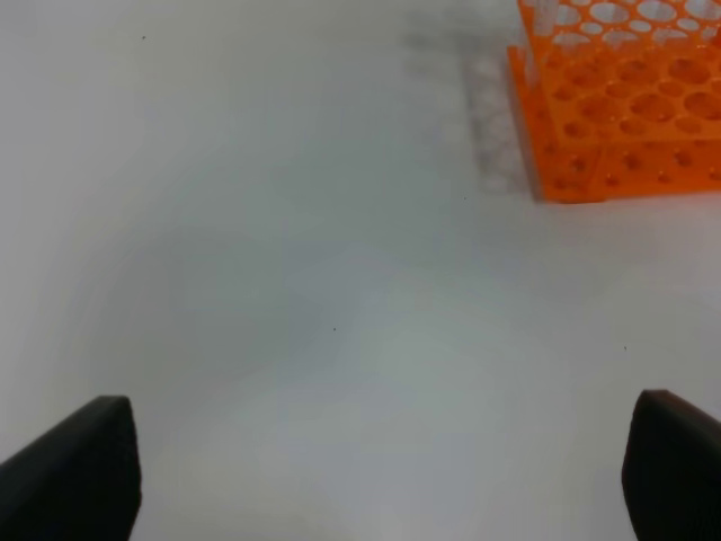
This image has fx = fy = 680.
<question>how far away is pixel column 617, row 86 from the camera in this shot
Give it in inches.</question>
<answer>Pixel column 617, row 86 appears at a camera distance of 18.5 inches.</answer>
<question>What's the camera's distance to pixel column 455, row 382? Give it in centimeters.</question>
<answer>Pixel column 455, row 382 appears at a camera distance of 40.3 centimeters.</answer>
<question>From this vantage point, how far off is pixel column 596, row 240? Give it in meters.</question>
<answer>In camera coordinates, pixel column 596, row 240 has a depth of 0.466 meters.</answer>
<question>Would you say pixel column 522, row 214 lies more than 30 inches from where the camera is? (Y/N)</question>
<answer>N</answer>
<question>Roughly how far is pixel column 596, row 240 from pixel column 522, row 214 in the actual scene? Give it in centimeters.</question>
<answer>Pixel column 596, row 240 and pixel column 522, row 214 are 5.3 centimeters apart.</answer>
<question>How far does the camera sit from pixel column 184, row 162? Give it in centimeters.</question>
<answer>From the viewpoint of this photo, pixel column 184, row 162 is 50.6 centimeters away.</answer>
